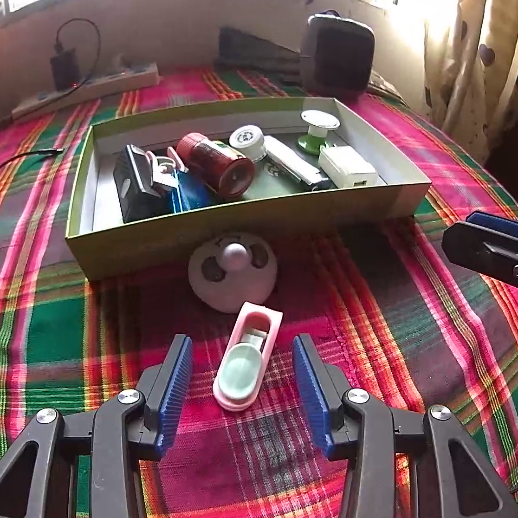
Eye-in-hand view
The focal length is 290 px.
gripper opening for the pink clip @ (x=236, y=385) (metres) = 0.018
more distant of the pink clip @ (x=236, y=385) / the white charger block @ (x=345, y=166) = white charger block
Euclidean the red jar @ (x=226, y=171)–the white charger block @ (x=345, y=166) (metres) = 0.093
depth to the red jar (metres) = 0.169
